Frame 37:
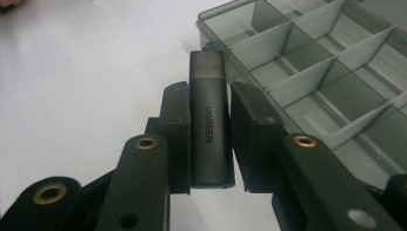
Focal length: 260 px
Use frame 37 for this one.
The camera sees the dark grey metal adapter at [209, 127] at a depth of 10.5 centimetres.
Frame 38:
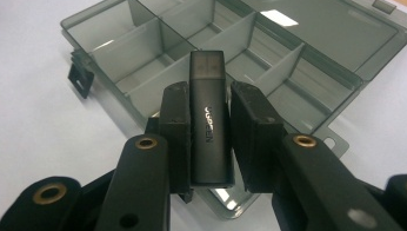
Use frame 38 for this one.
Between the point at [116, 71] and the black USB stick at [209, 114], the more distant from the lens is the point at [116, 71].
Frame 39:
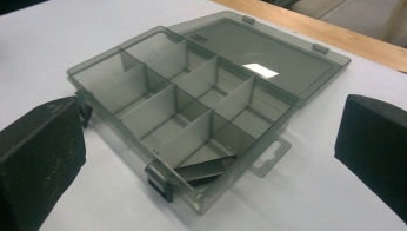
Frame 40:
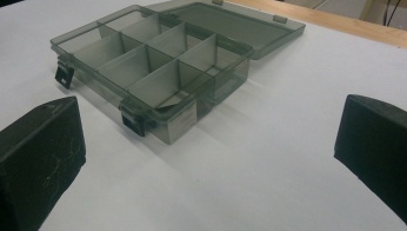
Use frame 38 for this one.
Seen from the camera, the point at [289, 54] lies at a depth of 18.5 centimetres.
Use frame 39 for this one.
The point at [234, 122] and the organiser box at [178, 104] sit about 6.0 centimetres from each other.
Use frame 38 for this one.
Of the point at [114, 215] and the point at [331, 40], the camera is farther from the point at [331, 40].
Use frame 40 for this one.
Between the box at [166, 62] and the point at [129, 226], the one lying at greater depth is the box at [166, 62].
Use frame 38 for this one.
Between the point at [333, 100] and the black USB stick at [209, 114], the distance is 13.9 centimetres.
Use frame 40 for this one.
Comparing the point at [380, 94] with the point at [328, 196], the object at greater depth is the point at [380, 94].
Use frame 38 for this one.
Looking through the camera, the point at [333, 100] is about 20.5 centimetres away.
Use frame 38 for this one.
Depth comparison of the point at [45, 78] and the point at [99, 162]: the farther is the point at [45, 78].
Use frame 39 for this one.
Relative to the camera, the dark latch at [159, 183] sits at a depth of 18.8 centimetres.
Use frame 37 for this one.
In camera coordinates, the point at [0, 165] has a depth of 19.4 centimetres.
